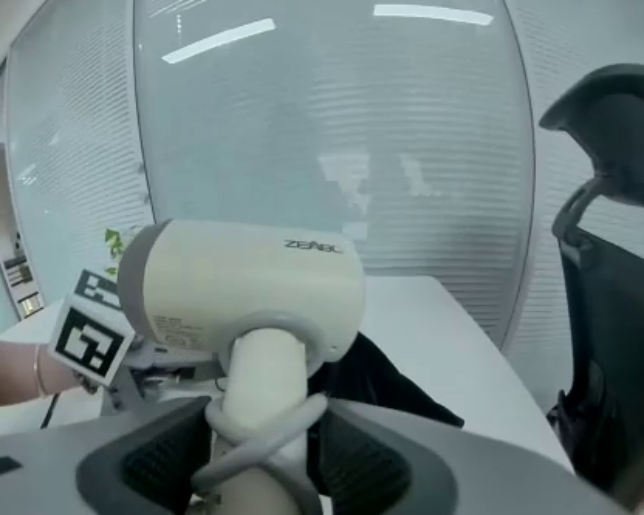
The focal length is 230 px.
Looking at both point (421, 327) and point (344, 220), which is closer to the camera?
point (421, 327)

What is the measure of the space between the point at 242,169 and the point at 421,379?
0.595 meters

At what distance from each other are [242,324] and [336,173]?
53.8cm

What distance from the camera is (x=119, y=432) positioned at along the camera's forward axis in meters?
0.044

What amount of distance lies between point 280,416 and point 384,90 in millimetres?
661

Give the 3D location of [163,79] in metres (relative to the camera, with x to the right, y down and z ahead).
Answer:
(-0.426, -0.543, 0.502)

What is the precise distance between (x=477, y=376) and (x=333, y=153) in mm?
530

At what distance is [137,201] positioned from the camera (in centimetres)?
59.7

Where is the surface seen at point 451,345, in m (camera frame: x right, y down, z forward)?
(0.205, 0.130, 0.338)

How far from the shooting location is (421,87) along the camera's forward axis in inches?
19.98

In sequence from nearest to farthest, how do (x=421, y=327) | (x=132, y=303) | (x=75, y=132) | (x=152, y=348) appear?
(x=132, y=303), (x=152, y=348), (x=421, y=327), (x=75, y=132)

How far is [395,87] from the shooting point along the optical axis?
512 mm

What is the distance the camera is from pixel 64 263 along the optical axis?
68.8 centimetres

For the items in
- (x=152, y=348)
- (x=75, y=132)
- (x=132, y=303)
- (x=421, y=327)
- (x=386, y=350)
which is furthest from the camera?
(x=75, y=132)

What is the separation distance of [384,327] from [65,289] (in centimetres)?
141.0

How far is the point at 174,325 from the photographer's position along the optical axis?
94 millimetres

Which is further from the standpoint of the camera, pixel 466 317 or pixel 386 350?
pixel 466 317

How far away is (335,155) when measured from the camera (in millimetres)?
564

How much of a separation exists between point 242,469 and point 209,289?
7.8 centimetres

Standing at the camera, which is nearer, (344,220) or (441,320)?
(441,320)

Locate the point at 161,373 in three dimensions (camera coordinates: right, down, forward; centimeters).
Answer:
(-15.3, 11.3, 17.6)

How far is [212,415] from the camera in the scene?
7.8 cm

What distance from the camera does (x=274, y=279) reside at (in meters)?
0.107
